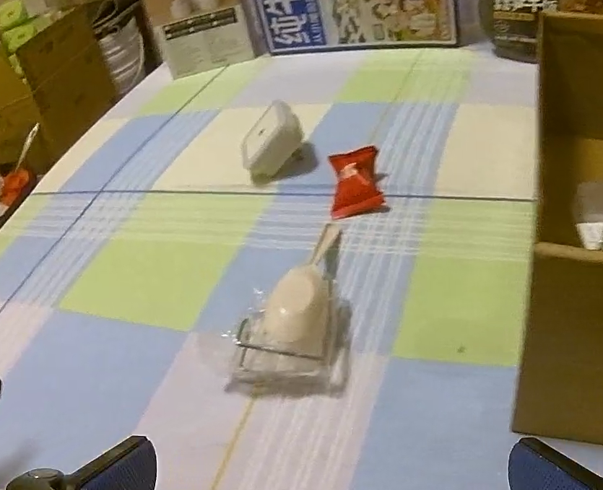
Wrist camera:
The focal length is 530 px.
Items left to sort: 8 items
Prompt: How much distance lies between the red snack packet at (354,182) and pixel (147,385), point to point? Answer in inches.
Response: Approximately 9.1 in.

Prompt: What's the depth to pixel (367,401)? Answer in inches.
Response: Approximately 11.9 in.

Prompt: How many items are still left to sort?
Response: 8 items

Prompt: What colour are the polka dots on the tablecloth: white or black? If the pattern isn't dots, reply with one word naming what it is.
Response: Checked

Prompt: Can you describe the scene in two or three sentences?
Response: A table with a checked cloth in blue, green, cream and pale lilac holds a few small items, including a red wrapped packet, a whitish object and a cream scoop-like item resting on a wire and clear plastic holder. Cardboard boxes stand on both sides, and printed cartons line the far edge. Parts of a gripper show at the bottom corners.

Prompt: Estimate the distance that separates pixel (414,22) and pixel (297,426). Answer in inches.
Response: Approximately 22.9 in.

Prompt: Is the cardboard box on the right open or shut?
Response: The cardboard box on the right is open.

